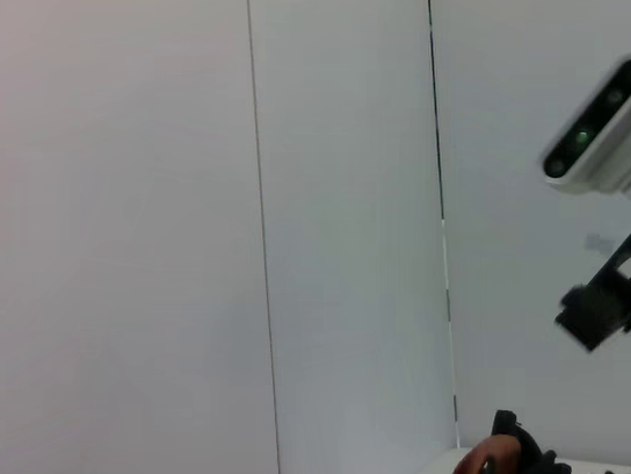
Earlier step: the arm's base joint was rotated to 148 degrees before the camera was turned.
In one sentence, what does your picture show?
It shows a mostly bare, whitish wall, with bits of equipment at the right edge and a few dark and brownish-orange things at the bottom.
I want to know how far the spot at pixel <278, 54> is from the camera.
About 64.6 centimetres
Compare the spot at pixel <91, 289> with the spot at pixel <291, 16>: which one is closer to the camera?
The spot at pixel <91, 289>
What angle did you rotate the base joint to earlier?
I rotated the base joint to 148 degrees.
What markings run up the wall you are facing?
Thin, dark vertical lines
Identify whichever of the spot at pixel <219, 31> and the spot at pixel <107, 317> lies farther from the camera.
The spot at pixel <219, 31>
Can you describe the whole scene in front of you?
Most of the view is a pale, smooth wall with narrow upright seams. On the right there is part of a white device with a dark, lens-dotted face, and a blurry black piece below it. At the bottom, something brownish-orange sits next to a dark object on a white surface.
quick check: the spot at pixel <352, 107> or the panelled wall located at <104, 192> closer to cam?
The panelled wall located at <104, 192>
